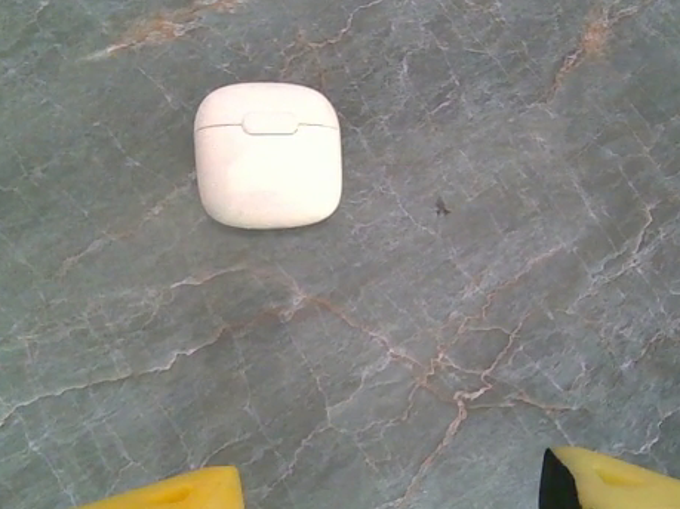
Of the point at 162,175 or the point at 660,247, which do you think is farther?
the point at 660,247

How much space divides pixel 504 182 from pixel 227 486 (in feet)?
0.523

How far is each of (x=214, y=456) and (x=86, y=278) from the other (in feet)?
0.224

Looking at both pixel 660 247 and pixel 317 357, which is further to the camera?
pixel 660 247

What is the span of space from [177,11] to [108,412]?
0.435 feet

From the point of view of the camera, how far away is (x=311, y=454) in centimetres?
19.0

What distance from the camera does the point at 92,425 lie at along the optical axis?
18.1 centimetres

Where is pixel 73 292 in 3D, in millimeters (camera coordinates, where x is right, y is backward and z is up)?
(-82, -185, -12)

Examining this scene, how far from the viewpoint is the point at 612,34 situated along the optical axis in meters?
0.227

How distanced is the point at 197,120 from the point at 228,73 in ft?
0.094

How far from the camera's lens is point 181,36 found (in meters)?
0.200

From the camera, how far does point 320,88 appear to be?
0.673ft

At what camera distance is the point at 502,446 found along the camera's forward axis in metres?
0.200

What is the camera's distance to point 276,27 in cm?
20.5

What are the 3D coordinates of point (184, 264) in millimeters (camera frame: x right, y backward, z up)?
(-50, -191, -3)

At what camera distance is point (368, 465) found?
7.57 inches

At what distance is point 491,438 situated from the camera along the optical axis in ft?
0.655

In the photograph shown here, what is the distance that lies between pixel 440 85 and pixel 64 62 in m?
0.126

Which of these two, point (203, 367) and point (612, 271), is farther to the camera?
point (612, 271)

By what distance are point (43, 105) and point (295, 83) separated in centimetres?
8.0

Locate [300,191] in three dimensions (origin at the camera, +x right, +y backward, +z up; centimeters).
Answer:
(-1.2, -18.2, 1.9)
